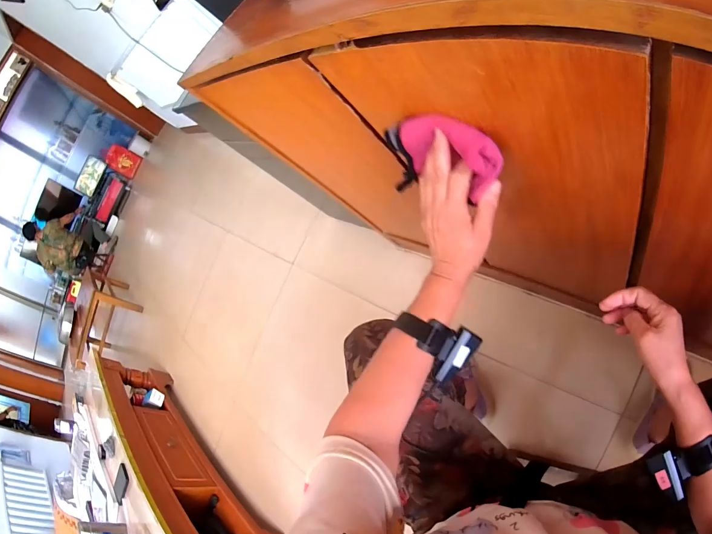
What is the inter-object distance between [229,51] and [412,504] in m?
0.76

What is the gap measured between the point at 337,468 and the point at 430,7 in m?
0.37

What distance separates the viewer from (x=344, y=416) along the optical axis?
1.211ft

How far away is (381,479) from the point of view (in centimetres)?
30.7

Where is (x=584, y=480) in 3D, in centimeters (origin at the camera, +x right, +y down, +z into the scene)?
(28.7, 27.8, 35.5)

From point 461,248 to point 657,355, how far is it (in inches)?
9.26

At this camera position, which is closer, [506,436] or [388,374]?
[388,374]

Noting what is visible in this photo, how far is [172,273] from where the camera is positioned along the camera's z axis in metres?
2.13

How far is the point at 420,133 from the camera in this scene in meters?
0.36

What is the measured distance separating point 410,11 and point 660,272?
437 millimetres

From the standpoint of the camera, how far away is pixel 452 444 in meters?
0.48

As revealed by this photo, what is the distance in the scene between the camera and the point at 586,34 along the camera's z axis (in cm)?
16.3

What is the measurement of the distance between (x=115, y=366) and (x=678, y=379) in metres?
1.94

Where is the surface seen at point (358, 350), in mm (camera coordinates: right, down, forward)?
(2, 121, 533)

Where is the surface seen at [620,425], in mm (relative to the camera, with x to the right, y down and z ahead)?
(581, 354, 619)

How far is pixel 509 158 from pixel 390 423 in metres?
0.31

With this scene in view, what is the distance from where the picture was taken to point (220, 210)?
194.5cm

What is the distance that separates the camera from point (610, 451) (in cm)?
61.0

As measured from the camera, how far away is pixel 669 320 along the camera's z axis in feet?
0.86
